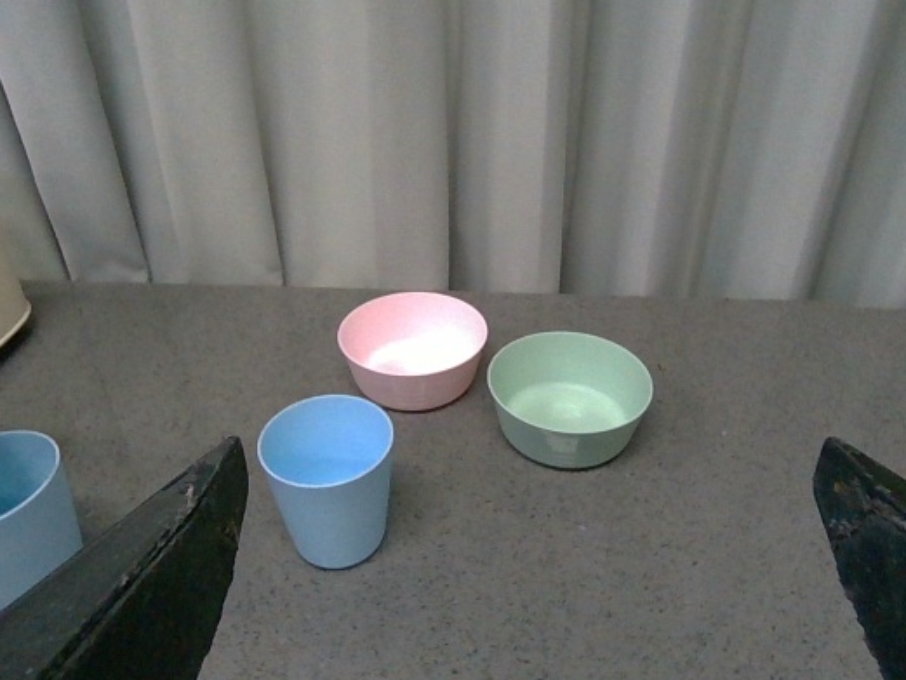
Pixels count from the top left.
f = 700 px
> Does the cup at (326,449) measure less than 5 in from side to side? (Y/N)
Y.
